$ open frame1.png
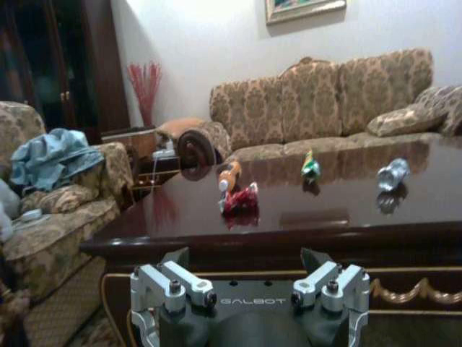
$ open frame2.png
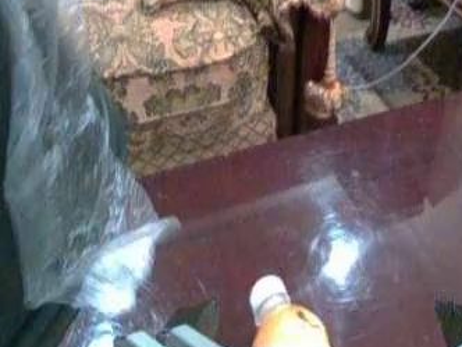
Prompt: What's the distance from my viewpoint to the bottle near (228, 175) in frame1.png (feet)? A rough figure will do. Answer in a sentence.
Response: The depth is 3 ft.

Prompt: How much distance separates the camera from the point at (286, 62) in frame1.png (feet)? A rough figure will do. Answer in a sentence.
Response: I'd estimate 8 ft.

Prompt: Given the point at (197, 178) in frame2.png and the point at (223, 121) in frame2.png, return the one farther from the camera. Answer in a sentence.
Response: My answer is the point at (223, 121) in frame2.png.

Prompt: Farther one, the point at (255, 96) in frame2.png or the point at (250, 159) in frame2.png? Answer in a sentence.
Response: I think the point at (255, 96) in frame2.png.

